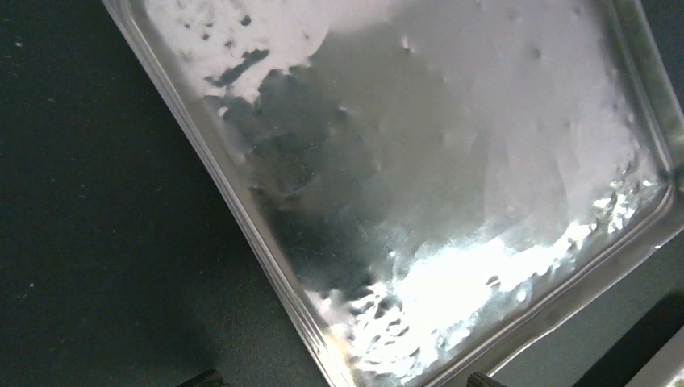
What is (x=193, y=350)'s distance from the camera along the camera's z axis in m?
0.110

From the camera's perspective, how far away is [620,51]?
0.490ft

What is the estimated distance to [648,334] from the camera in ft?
0.549

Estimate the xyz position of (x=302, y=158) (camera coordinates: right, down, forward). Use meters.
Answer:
(-0.014, -0.012, 0.115)

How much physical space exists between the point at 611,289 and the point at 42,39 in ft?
0.761

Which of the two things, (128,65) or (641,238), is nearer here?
(128,65)

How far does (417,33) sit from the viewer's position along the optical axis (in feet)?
0.405

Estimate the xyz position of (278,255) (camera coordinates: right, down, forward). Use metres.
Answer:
(-0.021, 0.019, 0.114)

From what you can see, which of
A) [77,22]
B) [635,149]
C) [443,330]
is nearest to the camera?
[77,22]

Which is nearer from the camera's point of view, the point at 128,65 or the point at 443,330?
the point at 128,65

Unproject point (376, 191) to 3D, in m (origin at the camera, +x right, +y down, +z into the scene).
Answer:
(0.011, -0.002, 0.122)

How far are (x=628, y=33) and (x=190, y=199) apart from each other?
187mm

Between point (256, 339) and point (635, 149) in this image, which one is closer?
point (256, 339)

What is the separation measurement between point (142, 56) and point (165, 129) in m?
0.021

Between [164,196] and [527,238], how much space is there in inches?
5.26

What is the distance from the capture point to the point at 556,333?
15.1 centimetres

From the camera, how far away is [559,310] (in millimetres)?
151

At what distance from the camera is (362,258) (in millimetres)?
122

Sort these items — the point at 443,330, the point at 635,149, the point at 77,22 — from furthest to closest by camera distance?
the point at 635,149 > the point at 443,330 > the point at 77,22

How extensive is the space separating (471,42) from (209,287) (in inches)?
4.95

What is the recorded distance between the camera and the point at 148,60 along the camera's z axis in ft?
0.325

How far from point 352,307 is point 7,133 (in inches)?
4.45

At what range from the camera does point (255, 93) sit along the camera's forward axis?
109mm
